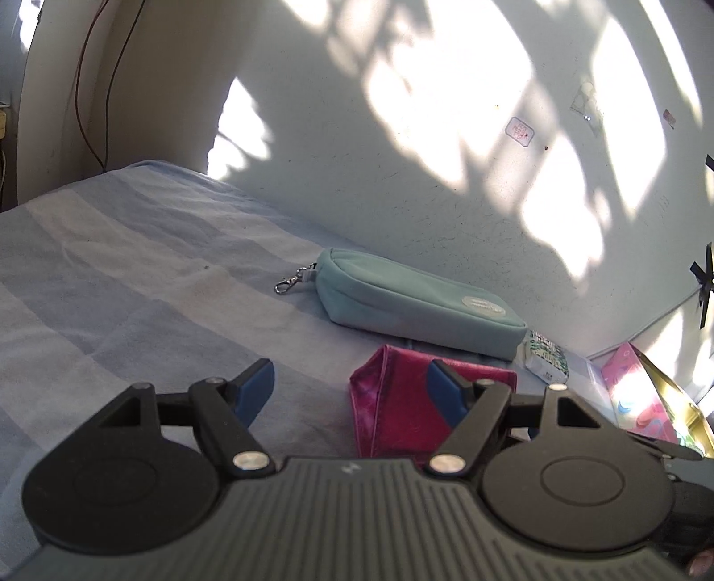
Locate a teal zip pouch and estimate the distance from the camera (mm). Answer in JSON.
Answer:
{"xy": [415, 304], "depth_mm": 251}

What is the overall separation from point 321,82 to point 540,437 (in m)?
0.374

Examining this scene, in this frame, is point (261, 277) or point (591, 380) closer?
point (261, 277)

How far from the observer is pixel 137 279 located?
195 mm

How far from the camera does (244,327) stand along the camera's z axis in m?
0.207

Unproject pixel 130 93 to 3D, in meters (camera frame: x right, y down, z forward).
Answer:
(-0.303, -0.269, 0.329)

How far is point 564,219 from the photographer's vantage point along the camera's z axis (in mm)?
352

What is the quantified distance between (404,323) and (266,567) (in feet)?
0.743

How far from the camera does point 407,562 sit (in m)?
0.037

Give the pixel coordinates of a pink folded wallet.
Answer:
[397,402]

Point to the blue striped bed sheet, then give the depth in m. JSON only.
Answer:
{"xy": [134, 277], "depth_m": 0.194}

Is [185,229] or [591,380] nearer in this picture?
[185,229]

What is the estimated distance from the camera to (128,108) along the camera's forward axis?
340 millimetres

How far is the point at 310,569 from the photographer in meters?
0.035

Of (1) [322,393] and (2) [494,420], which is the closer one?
(2) [494,420]

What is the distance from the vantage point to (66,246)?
181mm

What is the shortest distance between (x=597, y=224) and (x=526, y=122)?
169mm

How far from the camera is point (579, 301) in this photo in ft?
1.319

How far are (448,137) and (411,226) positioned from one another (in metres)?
0.116

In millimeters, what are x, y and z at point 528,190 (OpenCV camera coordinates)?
(214, -115, 344)
